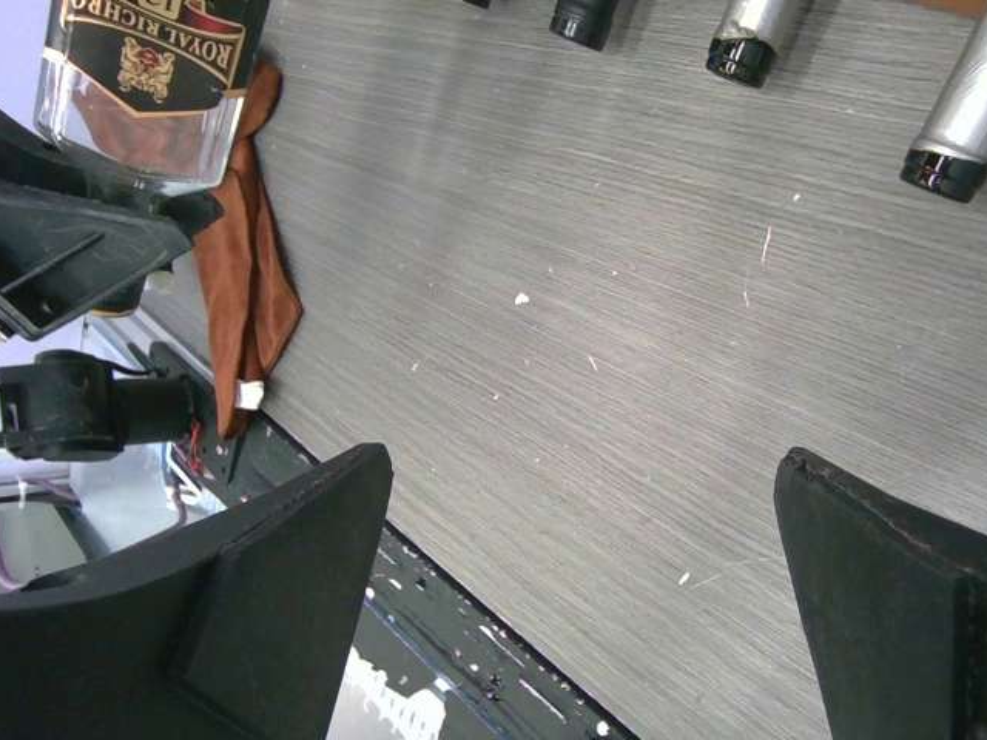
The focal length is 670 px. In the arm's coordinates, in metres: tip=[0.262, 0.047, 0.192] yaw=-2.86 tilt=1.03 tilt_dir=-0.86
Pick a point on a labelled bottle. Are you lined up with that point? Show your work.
Labelled bottle: pixel (147, 70)
Where the gripper would land if it went straight down: (812, 427)
Gap right in the picture ~ -0.193 m
Gap up in the picture ~ 0.137 m
Picture right, in the arm's axes = (cos(yaw), sin(yaw)) = (cos(-2.86), sin(-2.86)) = (-0.961, -0.278)
Picture up, in the arm's axes = (-sin(yaw), cos(yaw)) = (0.278, -0.961)
Move = gap right * picture right + gap up * picture up = -0.193 * (-0.961, -0.278) + 0.137 * (0.278, -0.961) = (0.224, -0.078) m
Goal = tip + move = (0.262, 0.047) + (0.224, -0.078) = (0.486, -0.031) m
Length of the move = sqrt(0.224**2 + (-0.078)**2) = 0.237 m
Lined up (within 0.02 m)? 0.237 >= 0.02, so no
